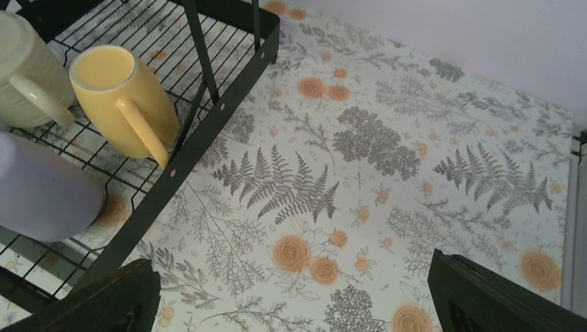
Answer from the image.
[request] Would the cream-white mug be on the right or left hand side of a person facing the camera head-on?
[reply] Right.
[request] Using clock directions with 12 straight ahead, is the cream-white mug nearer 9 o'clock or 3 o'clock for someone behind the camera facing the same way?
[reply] 9 o'clock.
